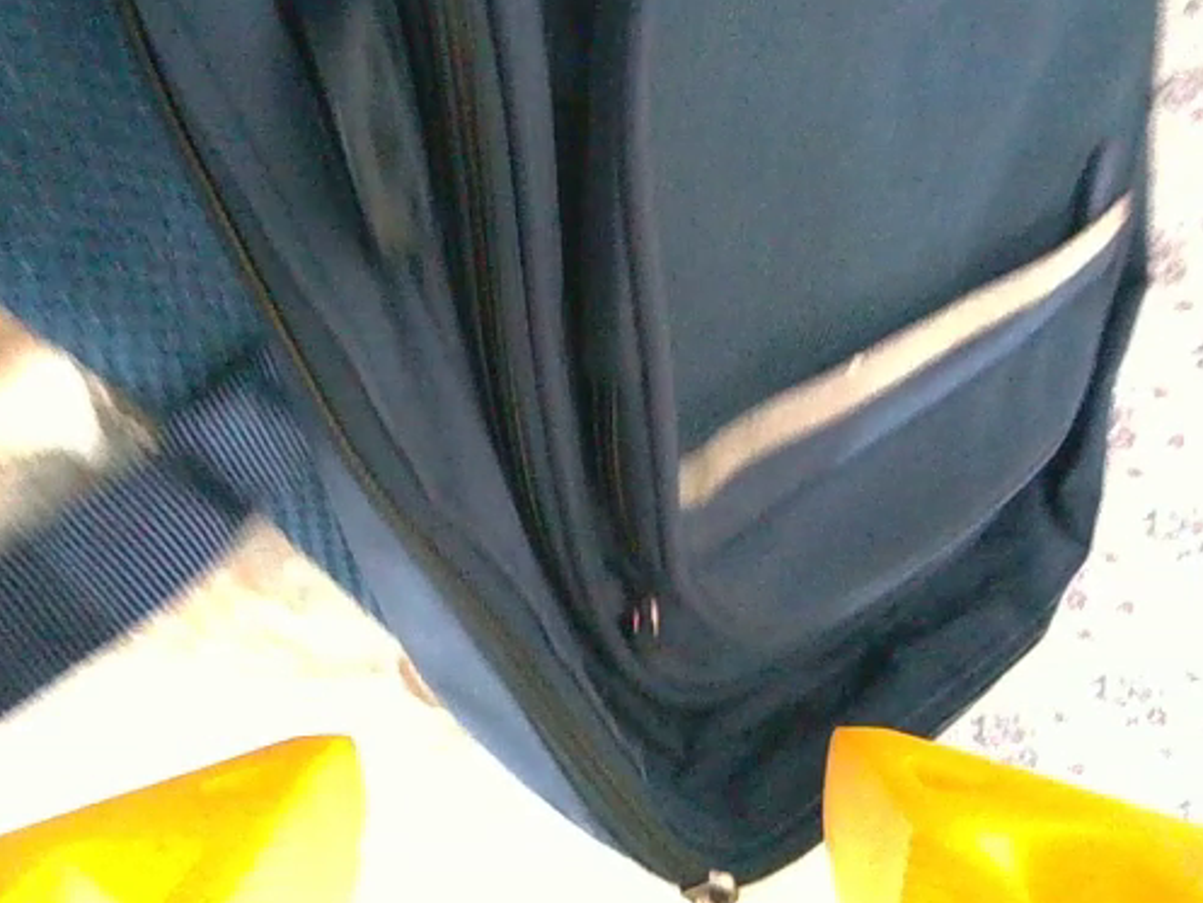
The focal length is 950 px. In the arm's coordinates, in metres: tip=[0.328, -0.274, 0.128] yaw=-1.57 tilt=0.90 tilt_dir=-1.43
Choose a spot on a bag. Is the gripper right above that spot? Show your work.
Bag: pixel (678, 206)
Going straight down, the gripper lands at: (101, 516)
Error right in the picture ≈ 0.075 m
Error up in the picture ≈ 0.047 m
Picture right, in the arm's axes = (cos(yaw), sin(yaw)) = (cos(-1.57), sin(-1.57)) = (0.001, -1.000)
Picture up, in the arm's axes = (-sin(yaw), cos(yaw)) = (1.000, 0.001)
Move = error right * picture right + error up * picture up = 0.075 * (0.001, -1.000) + 0.047 * (1.000, 0.001) = (0.047, -0.075) m
Goal = tip + move = (0.328, -0.274) + (0.047, -0.075) = (0.375, -0.349) m
Length of the move = sqrt(0.047^2 + (-0.075)^2) = 0.089 m
Lined up (within 0.02 m)? 0.089 >= 0.02, so no
